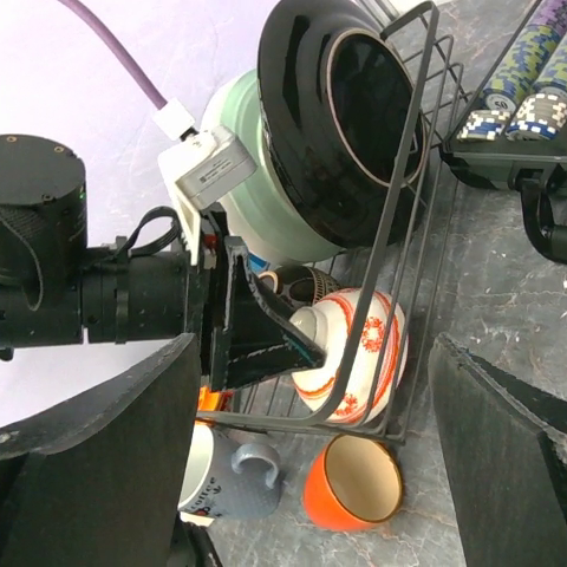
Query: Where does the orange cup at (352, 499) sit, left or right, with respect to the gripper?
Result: Going by the photo, right.
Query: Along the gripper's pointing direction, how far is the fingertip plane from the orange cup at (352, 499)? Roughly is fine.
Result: 23 millimetres or so.
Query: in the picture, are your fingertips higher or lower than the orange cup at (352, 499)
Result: In the picture, the fingertips appear higher than the orange cup at (352, 499).
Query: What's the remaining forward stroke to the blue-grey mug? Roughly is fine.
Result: 49 millimetres more.
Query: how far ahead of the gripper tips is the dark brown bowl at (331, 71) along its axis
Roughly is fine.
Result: I'd say 288 millimetres.
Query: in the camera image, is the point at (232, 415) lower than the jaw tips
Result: Yes.
